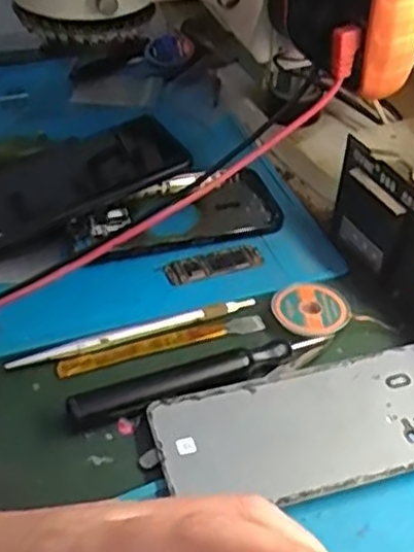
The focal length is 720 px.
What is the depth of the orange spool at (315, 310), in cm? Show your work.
Edge pixels: (270, 309), (351, 309)
Real size parallel to the image plane ≈ 4.8 cm
Size in pixels = 351 - 270 = 81 px
Depth = focal length · real size / size in pixels = 720 · 4.8 / 81 = 42.7 cm
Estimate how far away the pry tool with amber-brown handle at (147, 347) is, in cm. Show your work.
Edge pixels: (55, 370), (261, 319)
Real size parallel to the image plane ≈ 12.2 cm
Size in pixels = √((261 - 55)² + (370 - 319)²) = 212 px
Depth = focal length · real size / size in pixels = 720 · 12.2 / 212 = 41.4 cm
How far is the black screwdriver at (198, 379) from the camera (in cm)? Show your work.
Edge pixels: (67, 415), (326, 341)
Real size parallel to the image plane ≈ 14.2 cm
Size in pixels = √((326 - 67)² + (415 - 341)²) = 269 px
Depth = focal length · real size / size in pixels = 720 · 14.2 / 269 = 38.0 cm
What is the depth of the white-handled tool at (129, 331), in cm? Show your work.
Edge pixels: (3, 366), (255, 301)
Real size parallel to the image plane ≈ 15.1 cm
Size in pixels = √((255 - 3)² + (366 - 301)²) = 260 px
Depth = focal length · real size / size in pixels = 720 · 15.1 / 260 = 41.8 cm
